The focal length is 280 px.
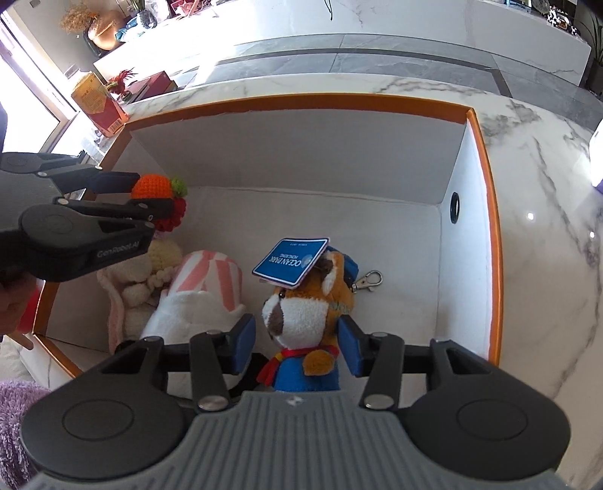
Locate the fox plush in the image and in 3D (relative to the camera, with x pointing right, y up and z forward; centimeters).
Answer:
(301,313), at (0.2, -3.2, 15.4)

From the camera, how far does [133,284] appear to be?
198 mm

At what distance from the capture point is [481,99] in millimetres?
281

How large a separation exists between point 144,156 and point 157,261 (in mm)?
122

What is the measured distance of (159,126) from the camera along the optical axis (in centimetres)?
21.0

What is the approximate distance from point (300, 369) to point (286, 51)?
1.500 meters

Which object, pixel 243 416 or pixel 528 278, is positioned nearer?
pixel 243 416

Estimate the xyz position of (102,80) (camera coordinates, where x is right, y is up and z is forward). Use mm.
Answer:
(-1733, 1551, 1699)

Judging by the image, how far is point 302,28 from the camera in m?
1.171

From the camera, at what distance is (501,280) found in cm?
9.7

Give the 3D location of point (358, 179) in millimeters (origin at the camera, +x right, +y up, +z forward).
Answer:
(51, 62, 225)

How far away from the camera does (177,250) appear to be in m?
0.238

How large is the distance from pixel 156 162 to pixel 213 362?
0.264 m

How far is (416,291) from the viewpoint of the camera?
21.0cm

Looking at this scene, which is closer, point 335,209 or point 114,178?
point 114,178

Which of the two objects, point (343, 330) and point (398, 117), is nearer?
point (343, 330)

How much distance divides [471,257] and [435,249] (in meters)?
0.086

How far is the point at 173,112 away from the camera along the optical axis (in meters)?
0.198

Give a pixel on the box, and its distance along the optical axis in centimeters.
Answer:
[486, 210], 11.3 centimeters
